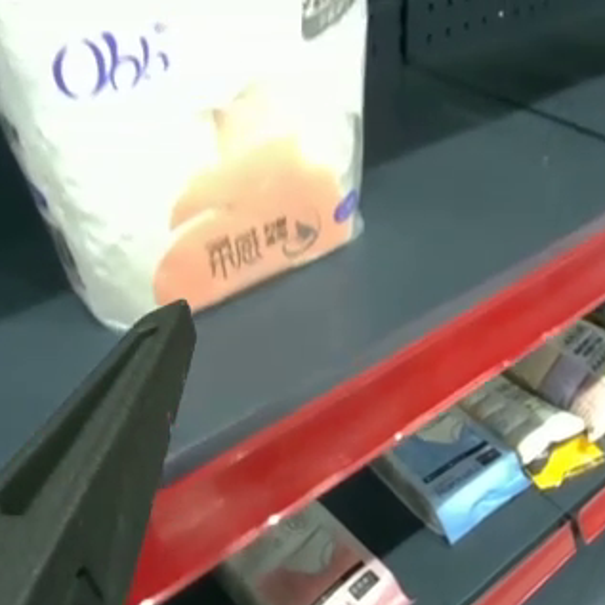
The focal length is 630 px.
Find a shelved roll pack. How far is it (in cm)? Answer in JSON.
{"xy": [178, 104], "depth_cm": 25.1}
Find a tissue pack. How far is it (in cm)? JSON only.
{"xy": [451, 470], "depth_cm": 70.6}
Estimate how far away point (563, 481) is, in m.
0.747
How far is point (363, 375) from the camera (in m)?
0.292
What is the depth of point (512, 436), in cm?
74.2
